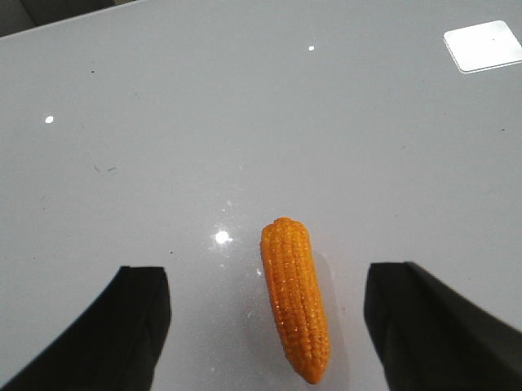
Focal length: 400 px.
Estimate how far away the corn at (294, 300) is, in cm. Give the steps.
Physical span ≈ 4.2 cm
Opposite edges: (271, 306), (322, 295)
Span in pixels = √((322 − 271)² + (306 − 295)²) = 52 px
Depth = focal length × physical span ÷ span in pixels = 400 × 4.2 ÷ 52 = 32.3 cm
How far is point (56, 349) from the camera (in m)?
0.08
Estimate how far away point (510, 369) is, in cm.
6.7
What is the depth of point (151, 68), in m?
0.61
